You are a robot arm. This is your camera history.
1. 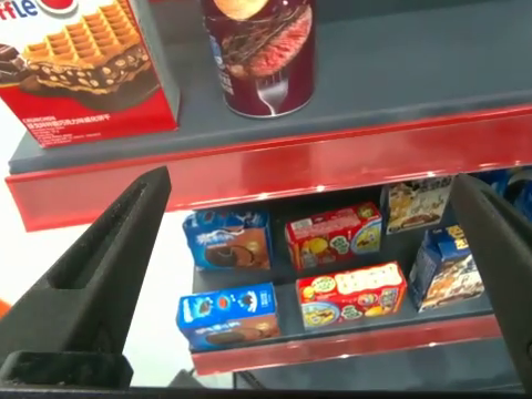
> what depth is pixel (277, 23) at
19.2 centimeters
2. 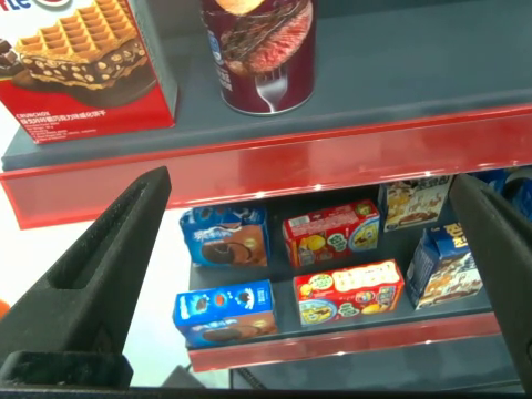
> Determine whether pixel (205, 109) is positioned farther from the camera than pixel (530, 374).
yes
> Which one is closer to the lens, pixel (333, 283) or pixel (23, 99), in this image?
pixel (23, 99)
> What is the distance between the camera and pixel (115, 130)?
22.6 centimeters
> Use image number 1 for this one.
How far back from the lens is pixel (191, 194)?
23.8 centimeters
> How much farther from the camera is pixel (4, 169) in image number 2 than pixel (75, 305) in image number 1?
15.3 centimeters
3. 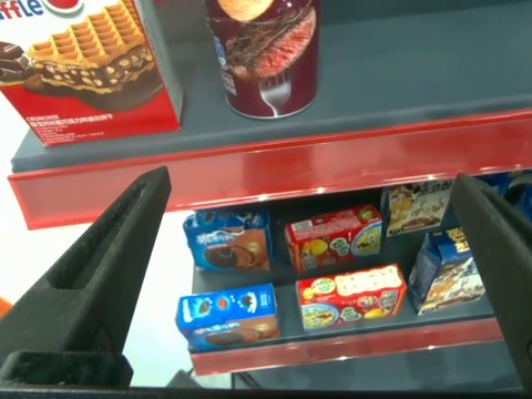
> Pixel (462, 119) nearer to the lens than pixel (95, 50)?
no
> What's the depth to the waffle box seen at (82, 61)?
19.5 centimeters
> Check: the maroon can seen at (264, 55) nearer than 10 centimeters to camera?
no
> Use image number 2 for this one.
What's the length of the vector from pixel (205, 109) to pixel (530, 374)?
21.1 centimeters
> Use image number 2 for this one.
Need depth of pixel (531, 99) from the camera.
22.4 centimeters
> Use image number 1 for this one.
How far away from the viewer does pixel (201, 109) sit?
24.6 centimeters
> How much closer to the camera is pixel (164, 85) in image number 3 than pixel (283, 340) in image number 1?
28.7 centimeters
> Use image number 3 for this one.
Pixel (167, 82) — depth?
21.8 centimeters
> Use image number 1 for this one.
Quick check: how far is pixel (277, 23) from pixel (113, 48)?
8.6 centimeters
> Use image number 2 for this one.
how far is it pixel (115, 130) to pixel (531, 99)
26.3 centimeters
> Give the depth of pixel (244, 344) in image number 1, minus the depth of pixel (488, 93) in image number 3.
26.9 centimeters
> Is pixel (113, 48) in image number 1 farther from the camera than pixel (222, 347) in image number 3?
no
